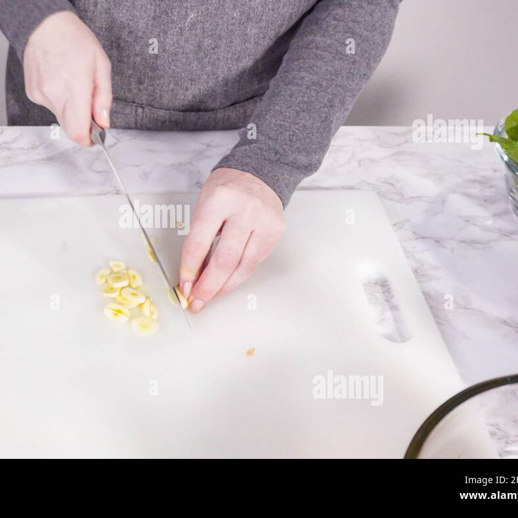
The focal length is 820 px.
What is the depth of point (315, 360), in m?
0.711
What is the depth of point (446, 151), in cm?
94.4
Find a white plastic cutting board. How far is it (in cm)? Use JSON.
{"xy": [174, 378], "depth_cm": 69.3}
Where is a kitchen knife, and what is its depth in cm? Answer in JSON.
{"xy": [165, 275], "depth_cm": 74.8}
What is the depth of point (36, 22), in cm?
77.6
